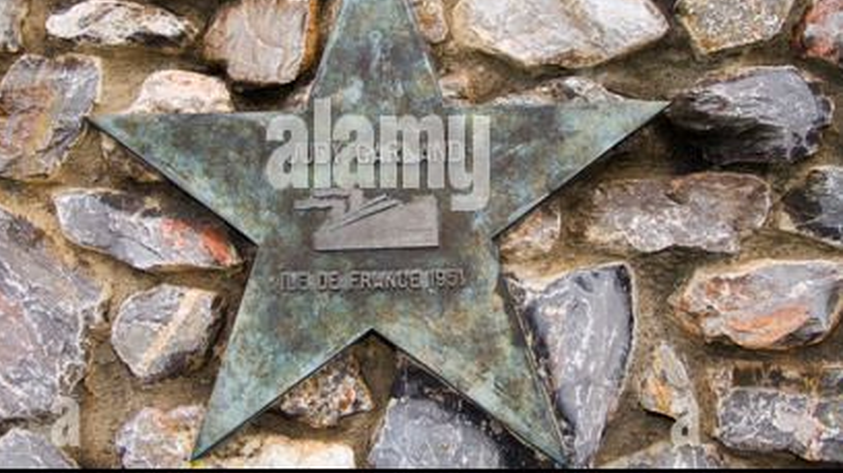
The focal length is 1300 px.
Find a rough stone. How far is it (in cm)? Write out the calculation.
Position in the image: (554, 17)
Opposite edges: (453, 11), (666, 21)
Apparent size = √((666 - 453)² + (21 - 11)²) = 213 px
Real size ≈ 22.4 cm
Distance from the camera = focal length × real size / apparent size = 1300 × 22.4 / 213 = 136.7 cm
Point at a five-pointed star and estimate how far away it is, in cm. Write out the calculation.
Position in the image: (465, 236)
Opposite edges: (308, 100), (556, 459)
Apparent size = √((556 - 308)² + (459 - 100)²) = 436 px
Real size ≈ 44.1 cm
Distance from the camera = focal length × real size / apparent size = 1300 × 44.1 / 436 = 131.5 cm
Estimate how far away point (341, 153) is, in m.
1.318
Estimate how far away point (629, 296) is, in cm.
132.7
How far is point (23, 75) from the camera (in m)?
1.397
